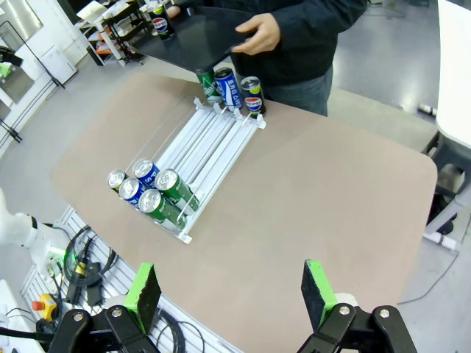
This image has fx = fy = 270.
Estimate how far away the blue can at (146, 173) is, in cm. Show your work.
Actual size: about 4.7 cm
Edge pixels: (140, 181), (153, 164)
Apparent size = sqrt((153 - 140)^2 + (181 - 164)^2) = 21 px
Depth = focal length * actual size / apparent size = 270 * 4.7 / 21 = 60.4 cm
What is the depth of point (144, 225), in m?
0.659
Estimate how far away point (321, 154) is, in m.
0.629
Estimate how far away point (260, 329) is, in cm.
47.4
